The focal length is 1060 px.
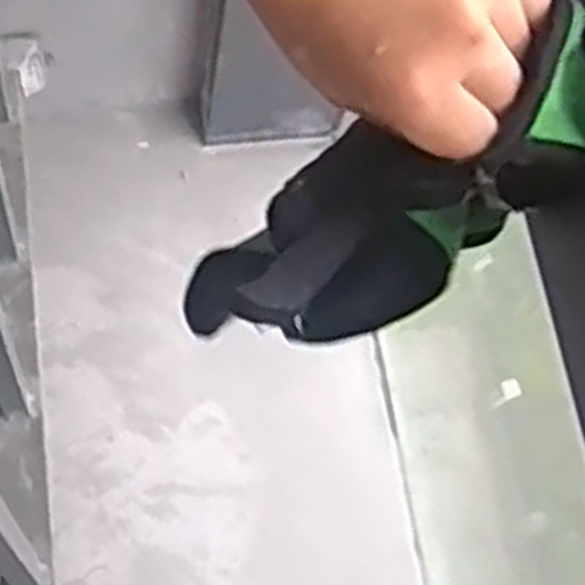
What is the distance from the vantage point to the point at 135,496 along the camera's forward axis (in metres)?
0.92

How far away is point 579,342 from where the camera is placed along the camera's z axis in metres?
0.43

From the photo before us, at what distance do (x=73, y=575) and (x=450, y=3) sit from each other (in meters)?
0.68

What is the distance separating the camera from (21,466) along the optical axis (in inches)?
30.89

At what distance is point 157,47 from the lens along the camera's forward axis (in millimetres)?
965

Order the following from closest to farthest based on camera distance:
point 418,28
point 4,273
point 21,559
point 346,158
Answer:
1. point 418,28
2. point 346,158
3. point 21,559
4. point 4,273

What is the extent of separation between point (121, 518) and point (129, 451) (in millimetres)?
59

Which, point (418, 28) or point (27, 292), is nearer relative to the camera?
point (418, 28)

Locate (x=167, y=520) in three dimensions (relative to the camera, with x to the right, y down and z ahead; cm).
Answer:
(-10.9, 19.8, 92.0)

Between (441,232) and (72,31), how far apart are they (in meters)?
0.58

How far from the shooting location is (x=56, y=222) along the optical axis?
1019mm

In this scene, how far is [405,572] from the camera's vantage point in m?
0.91

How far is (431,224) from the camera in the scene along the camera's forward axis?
44.3 cm

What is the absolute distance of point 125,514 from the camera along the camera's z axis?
914 millimetres

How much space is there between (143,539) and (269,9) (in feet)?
2.10

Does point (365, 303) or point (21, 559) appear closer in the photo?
point (365, 303)

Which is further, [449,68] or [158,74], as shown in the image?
[158,74]

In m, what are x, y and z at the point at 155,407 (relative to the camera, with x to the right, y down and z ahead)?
(-0.124, 0.105, 0.958)

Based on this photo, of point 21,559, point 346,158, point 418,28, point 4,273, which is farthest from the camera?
point 4,273

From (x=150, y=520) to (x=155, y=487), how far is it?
0.03 metres

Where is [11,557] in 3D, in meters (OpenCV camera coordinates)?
(-0.203, 0.192, 0.756)

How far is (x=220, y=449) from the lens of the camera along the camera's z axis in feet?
3.13

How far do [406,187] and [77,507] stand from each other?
59.3cm
